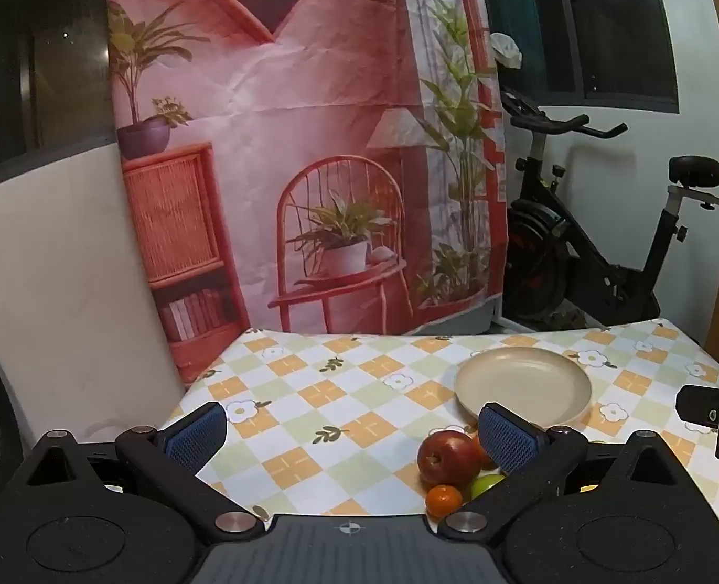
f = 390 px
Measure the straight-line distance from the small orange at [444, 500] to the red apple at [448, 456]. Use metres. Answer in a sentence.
The red apple at [448, 456] lies at a distance from the small orange at [444, 500] of about 0.044m.

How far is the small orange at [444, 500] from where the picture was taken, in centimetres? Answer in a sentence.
The camera is separated from the small orange at [444, 500] by 33.3cm.

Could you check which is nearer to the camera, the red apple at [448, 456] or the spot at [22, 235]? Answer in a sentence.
Between the red apple at [448, 456] and the spot at [22, 235], the lens is nearest to the red apple at [448, 456].

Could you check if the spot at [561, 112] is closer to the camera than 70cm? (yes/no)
no

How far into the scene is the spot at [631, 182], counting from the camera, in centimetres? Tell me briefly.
The spot at [631, 182] sits 125.4cm from the camera.

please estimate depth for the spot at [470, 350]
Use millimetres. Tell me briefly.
The spot at [470, 350] sits 639mm from the camera.

